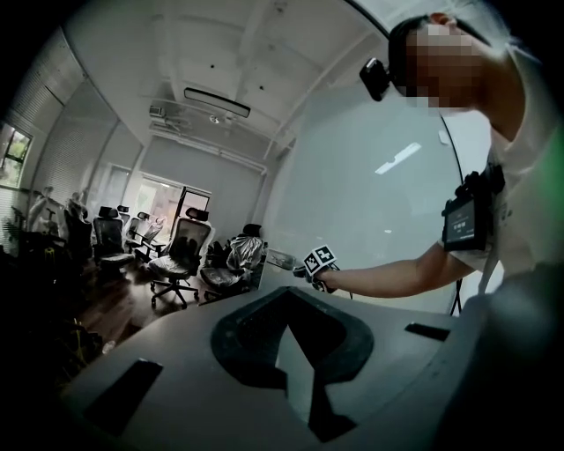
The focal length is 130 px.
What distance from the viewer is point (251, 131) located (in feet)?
9.88

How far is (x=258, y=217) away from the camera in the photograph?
3518mm

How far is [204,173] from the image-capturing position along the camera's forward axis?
119.40 inches

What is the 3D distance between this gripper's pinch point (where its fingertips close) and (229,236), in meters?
3.48

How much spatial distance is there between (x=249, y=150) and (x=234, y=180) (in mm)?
923

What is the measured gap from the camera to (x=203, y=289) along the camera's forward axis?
174.9cm

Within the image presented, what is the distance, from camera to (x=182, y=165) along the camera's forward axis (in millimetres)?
2788

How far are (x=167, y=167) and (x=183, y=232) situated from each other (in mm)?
2424

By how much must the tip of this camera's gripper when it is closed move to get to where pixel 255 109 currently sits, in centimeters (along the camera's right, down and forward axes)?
(-62.3, -257.1, 223.5)

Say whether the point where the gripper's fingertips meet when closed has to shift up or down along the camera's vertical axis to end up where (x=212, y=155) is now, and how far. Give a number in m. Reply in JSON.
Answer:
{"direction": "up", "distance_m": 1.903}

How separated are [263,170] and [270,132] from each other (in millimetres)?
1017

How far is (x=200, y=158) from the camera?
116.56 inches

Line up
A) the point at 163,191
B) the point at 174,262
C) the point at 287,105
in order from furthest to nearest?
the point at 163,191 > the point at 287,105 > the point at 174,262

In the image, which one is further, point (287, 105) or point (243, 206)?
point (243, 206)

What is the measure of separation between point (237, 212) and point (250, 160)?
4.671 feet

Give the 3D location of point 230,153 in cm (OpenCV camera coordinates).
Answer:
(-134.2, -180.5, 302.3)

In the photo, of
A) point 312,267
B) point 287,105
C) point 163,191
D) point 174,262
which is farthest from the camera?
point 163,191

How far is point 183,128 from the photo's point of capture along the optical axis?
244.3 cm

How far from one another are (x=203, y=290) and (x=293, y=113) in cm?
352.7

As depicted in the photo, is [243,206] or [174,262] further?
[243,206]

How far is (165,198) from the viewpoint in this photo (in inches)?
111.66

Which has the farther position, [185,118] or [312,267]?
[185,118]

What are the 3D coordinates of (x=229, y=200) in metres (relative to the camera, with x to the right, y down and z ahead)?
(-1.406, -0.635, 3.317)

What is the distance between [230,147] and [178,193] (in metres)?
1.86

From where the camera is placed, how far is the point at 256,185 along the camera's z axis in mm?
3590

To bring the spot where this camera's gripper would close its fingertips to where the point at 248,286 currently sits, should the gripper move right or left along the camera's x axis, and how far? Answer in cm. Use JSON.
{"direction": "left", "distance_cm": 41.7}

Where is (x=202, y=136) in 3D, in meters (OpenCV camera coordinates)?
(-2.060, -2.257, 2.712)
